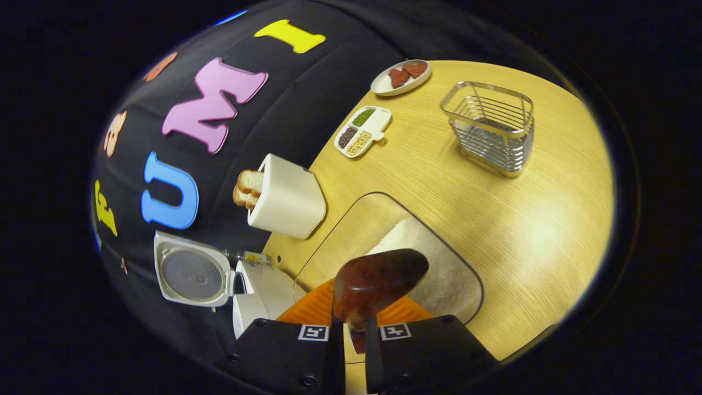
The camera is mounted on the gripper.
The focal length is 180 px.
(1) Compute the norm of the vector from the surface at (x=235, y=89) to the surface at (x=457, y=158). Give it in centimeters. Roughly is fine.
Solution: 69 cm.
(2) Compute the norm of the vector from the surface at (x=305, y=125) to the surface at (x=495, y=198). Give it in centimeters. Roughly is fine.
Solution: 63 cm.
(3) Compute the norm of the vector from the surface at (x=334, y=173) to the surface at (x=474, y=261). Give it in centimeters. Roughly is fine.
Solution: 38 cm.
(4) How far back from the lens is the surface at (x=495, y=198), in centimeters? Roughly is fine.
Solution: 16 cm.
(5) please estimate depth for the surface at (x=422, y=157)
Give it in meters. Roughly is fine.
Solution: 0.27 m.
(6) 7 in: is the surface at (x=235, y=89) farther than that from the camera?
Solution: Yes.
